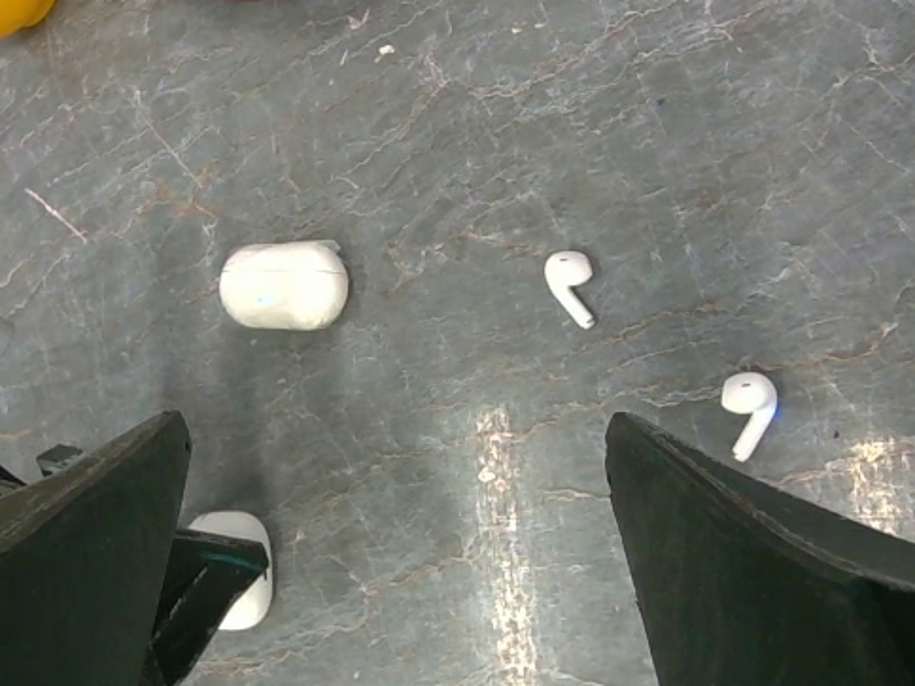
(1) Does the left side of the frame lie nearer to the white charging case at pixel (292, 284) than the right side does?
Solution: Yes.
(2) Would a person facing the camera need to reach to their left to get the earbud at pixel (751, 394)?
Solution: Yes.
